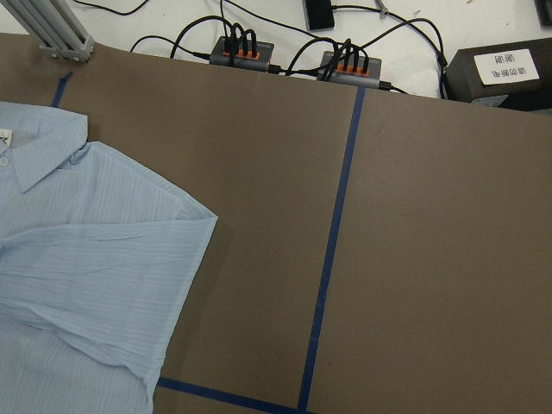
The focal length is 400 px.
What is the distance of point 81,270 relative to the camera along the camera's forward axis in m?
0.473

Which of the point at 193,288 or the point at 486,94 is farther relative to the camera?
the point at 486,94

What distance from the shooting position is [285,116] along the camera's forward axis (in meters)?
0.518

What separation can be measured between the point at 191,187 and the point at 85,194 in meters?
0.133

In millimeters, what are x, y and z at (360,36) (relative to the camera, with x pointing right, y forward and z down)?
(140, 666, -283)

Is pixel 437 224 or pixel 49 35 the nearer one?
pixel 437 224

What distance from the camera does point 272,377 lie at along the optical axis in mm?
432

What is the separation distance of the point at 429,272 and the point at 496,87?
0.289m

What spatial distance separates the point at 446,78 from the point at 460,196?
240mm

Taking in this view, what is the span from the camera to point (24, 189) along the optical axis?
1.655ft

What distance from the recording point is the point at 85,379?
437 mm

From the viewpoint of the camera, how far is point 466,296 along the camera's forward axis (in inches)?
17.56

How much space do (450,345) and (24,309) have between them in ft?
1.590

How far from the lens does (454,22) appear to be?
2.179ft

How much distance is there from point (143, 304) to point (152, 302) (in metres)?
0.011

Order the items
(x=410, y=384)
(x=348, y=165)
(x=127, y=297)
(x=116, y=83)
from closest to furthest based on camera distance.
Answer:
(x=410, y=384) < (x=127, y=297) < (x=348, y=165) < (x=116, y=83)

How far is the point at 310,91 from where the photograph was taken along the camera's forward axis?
20.68 inches

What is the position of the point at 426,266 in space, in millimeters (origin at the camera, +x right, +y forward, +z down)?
(171, 457, 70)

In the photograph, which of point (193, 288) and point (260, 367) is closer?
point (260, 367)

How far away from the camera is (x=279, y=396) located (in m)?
0.426

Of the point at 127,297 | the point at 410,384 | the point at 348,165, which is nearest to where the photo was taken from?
the point at 410,384

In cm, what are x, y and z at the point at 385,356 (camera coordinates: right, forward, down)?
(11.7, 43.2, 16.4)

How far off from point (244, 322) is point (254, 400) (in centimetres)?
8.2
